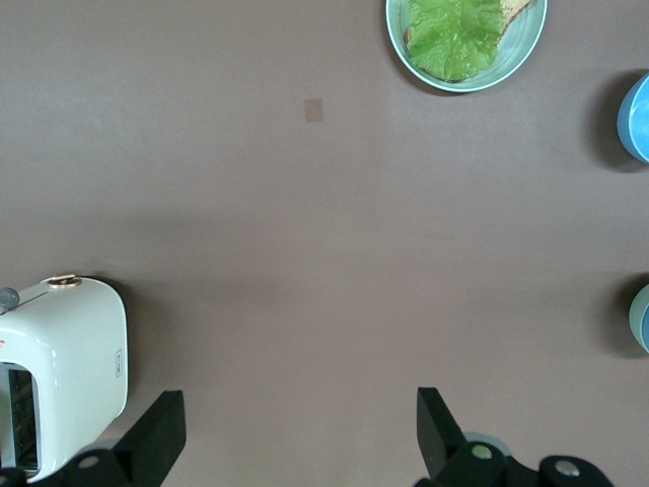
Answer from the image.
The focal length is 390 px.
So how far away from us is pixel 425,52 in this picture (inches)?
19.0

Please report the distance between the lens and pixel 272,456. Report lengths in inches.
25.4

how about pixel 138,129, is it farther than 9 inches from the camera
yep

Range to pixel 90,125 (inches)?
21.1

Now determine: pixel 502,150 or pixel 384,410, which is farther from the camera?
pixel 384,410

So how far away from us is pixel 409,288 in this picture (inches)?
22.9

